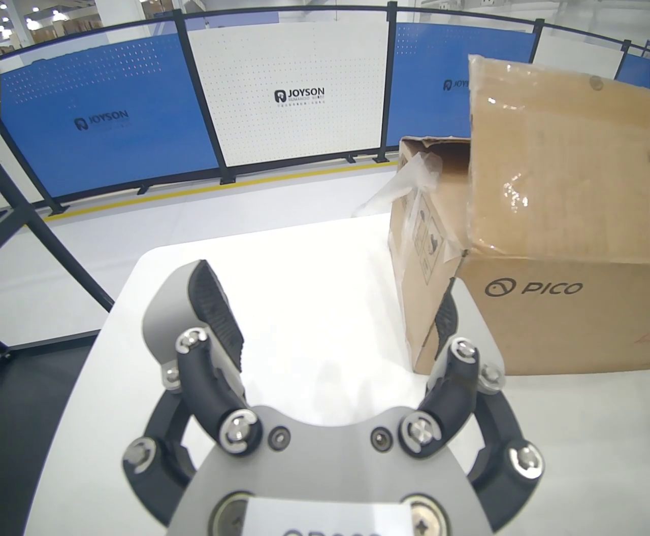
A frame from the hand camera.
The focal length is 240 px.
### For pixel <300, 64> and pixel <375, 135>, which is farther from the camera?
Pixel <375, 135>.

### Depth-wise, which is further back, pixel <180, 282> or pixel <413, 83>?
Pixel <413, 83>.

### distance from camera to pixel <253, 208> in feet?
6.0 feet.

